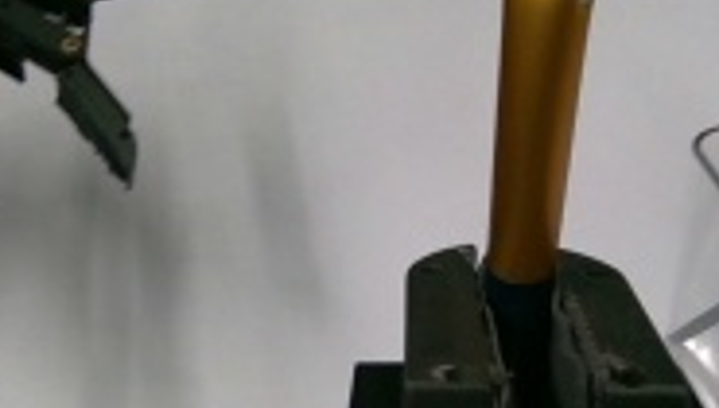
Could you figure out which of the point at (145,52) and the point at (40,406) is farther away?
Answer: point at (145,52)
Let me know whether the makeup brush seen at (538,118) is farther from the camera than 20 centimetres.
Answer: no
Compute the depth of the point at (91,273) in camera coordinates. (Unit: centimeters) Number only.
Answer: 38.3
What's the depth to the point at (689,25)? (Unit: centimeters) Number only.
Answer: 42.2
